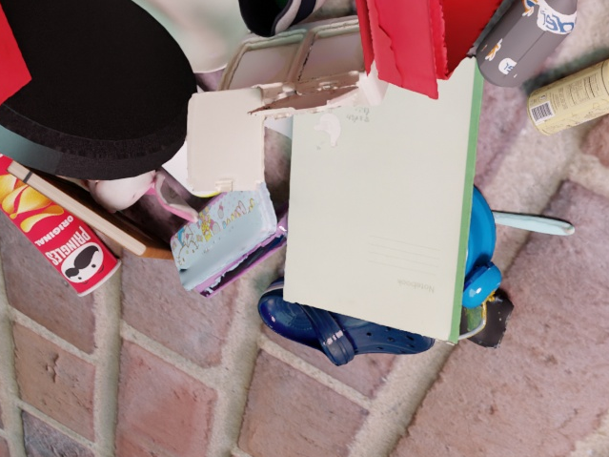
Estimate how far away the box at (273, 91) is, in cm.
68.4
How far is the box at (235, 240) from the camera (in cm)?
94.7
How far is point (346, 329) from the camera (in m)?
0.918
